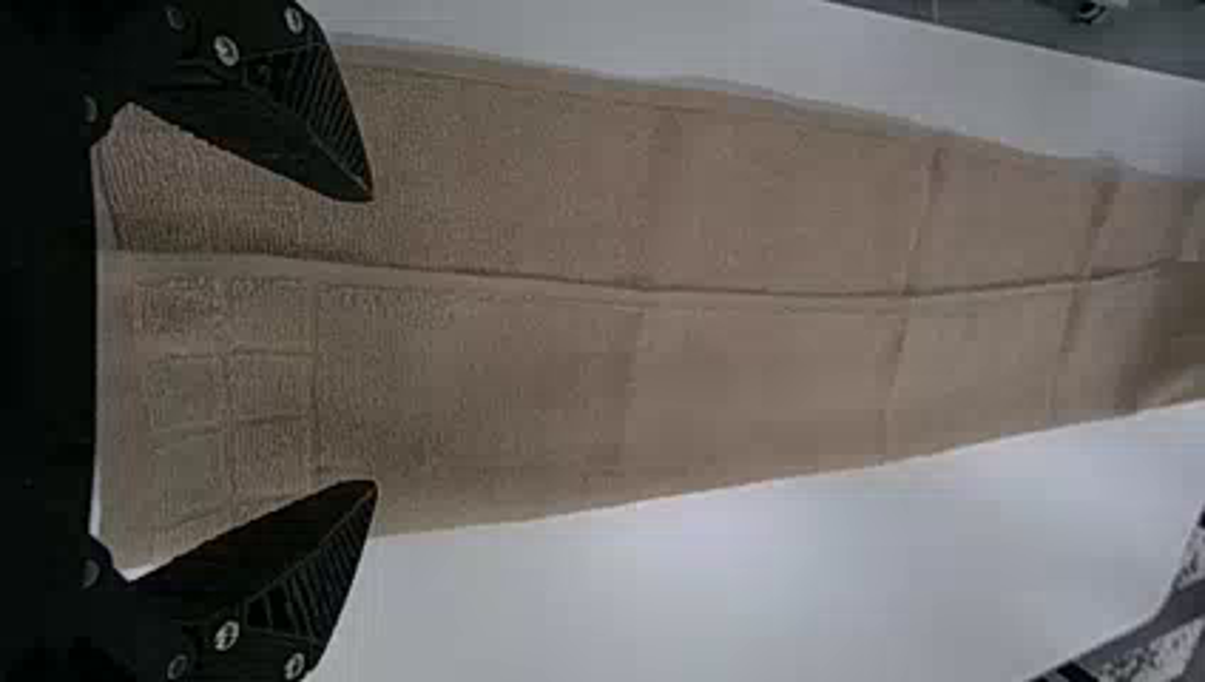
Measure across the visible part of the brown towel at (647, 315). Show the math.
Real span ≈ 21.6 cm
Endpoints: (621, 85), (667, 491)
Span in the image = √((667 − 621)² + (491 − 85)²) = 409 px
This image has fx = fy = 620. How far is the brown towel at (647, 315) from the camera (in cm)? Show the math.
Distance from the camera = focal length × real span / span in the image = 620 × 21.6 / 409 = 32.7 cm
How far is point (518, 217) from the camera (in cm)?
27.0
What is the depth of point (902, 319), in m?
0.394
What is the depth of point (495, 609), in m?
0.329
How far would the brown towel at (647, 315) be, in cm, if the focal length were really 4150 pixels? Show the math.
Distance from the camera = focal length × real span / span in the image = 4150 × 21.6 / 409 = 219.2 cm
